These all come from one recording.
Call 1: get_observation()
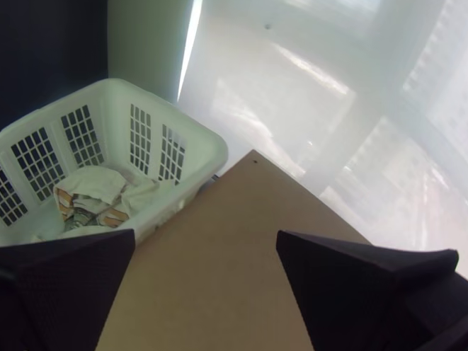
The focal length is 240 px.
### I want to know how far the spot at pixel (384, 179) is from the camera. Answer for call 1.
About 0.564 m

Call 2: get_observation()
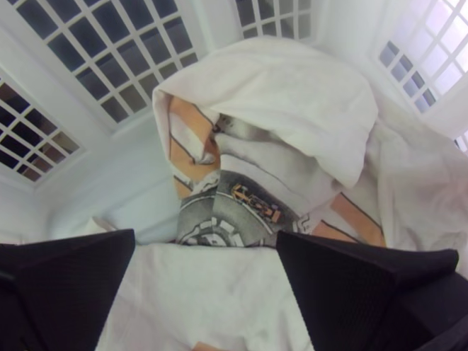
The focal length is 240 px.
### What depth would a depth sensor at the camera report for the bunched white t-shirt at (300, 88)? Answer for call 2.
About 0.190 m

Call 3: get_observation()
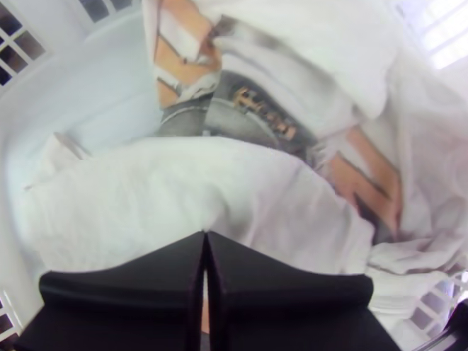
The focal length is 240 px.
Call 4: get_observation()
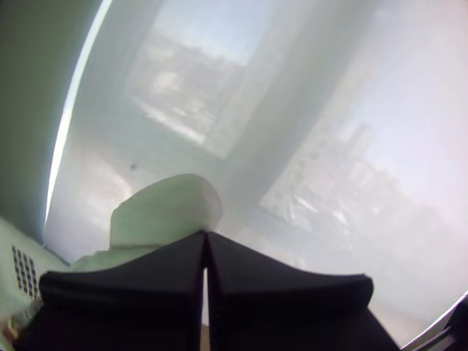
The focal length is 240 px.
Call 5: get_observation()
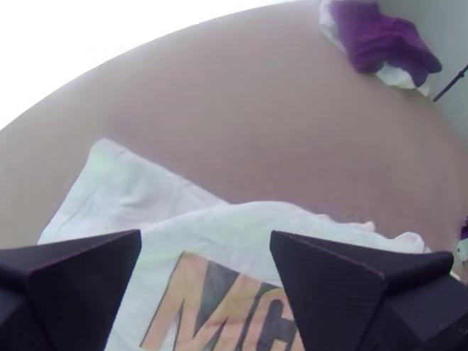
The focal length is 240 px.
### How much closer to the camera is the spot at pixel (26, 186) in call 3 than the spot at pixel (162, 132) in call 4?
0.402 m

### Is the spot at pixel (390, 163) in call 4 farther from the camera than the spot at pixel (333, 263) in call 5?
Yes

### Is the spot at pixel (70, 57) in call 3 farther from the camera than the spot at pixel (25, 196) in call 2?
No

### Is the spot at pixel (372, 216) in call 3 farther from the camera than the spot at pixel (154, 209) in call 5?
No

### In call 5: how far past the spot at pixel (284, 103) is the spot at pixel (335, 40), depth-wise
About 0.089 m

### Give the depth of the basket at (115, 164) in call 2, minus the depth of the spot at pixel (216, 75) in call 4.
-0.276 m

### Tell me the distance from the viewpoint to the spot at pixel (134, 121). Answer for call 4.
About 0.551 m

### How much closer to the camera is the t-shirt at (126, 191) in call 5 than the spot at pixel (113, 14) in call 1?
0.592 m

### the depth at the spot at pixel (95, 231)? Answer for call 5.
About 0.209 m

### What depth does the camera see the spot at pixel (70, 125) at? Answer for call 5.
About 0.267 m

